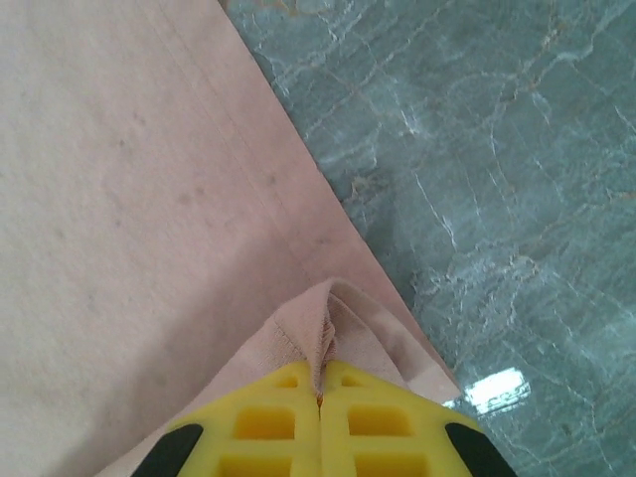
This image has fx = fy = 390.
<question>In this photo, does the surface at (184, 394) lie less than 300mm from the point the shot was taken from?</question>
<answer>yes</answer>
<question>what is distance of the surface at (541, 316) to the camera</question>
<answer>Measured from the camera, the surface at (541, 316) is 146mm away.</answer>
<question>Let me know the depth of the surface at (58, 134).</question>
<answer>The depth of the surface at (58, 134) is 155mm.</answer>
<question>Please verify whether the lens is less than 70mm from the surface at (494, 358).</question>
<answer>no</answer>
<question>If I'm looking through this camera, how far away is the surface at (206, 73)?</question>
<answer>In this image, the depth of the surface at (206, 73) is roughly 147mm.</answer>
